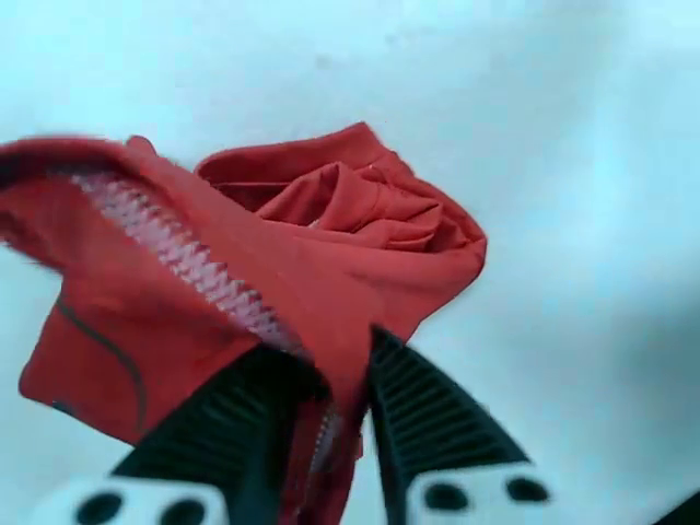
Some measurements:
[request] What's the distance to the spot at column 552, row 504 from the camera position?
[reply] 7.3 centimetres.
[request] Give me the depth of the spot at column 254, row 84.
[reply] 17.7 centimetres.
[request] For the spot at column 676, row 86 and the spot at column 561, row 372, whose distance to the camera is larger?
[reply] The spot at column 561, row 372.
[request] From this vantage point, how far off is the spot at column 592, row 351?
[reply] 21.4 centimetres.
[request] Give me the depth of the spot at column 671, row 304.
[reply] 20.4 centimetres.
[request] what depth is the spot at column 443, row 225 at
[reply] 18.8 centimetres.
